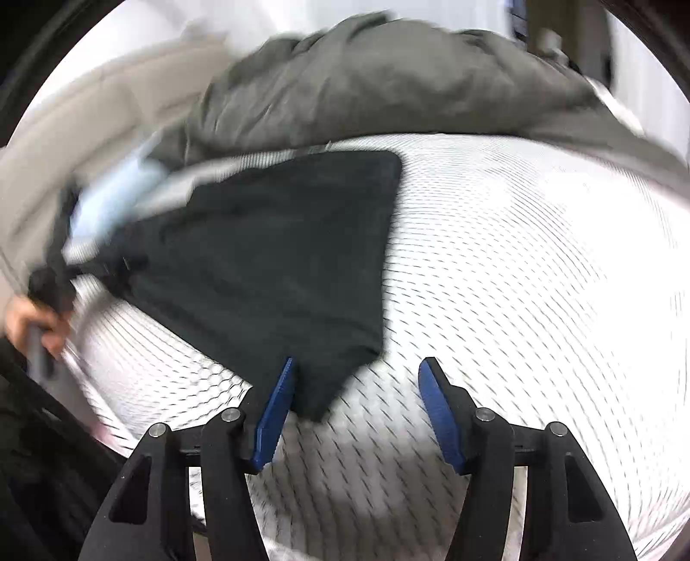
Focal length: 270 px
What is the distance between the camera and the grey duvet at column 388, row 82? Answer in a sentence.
Along the camera's viewing axis, the grey duvet at column 388, row 82 is 386 millimeters out.
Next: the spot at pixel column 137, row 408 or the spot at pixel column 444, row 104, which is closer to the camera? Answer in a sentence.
Of the spot at pixel column 137, row 408 and the spot at pixel column 444, row 104, nearest the camera position is the spot at pixel column 137, row 408.
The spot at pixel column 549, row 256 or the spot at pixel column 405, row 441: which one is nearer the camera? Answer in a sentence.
Of the spot at pixel column 549, row 256 and the spot at pixel column 405, row 441, the shallower in depth is the spot at pixel column 405, row 441.
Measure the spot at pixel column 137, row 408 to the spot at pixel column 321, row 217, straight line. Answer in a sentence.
The straight-line distance between the spot at pixel column 137, row 408 and the spot at pixel column 321, row 217 is 236 millimeters.
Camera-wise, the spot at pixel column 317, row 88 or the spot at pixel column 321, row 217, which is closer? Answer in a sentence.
Out of the spot at pixel column 317, row 88 and the spot at pixel column 321, row 217, closest to the camera is the spot at pixel column 321, row 217.
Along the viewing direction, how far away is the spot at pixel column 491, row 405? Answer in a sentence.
The spot at pixel column 491, row 405 has a depth from the camera of 122 millimeters.
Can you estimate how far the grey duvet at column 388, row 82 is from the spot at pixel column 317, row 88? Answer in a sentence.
The segment joining the spot at pixel column 317, row 88 and the grey duvet at column 388, row 82 has a length of 159 millimeters.
